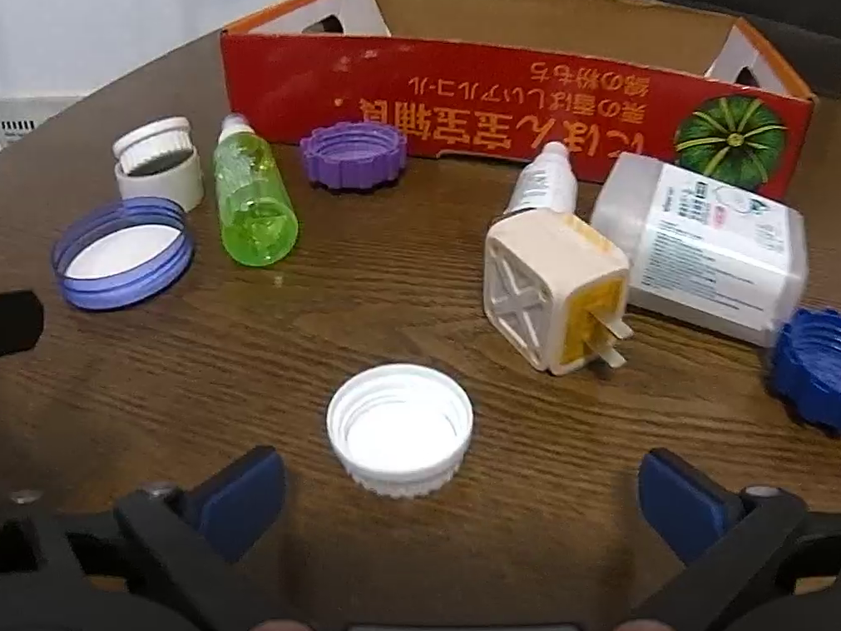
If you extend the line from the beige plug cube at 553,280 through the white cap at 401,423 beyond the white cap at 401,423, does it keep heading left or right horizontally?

Left.

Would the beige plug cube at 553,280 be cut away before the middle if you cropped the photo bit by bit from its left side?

No.

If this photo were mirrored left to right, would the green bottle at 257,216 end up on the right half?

Yes.

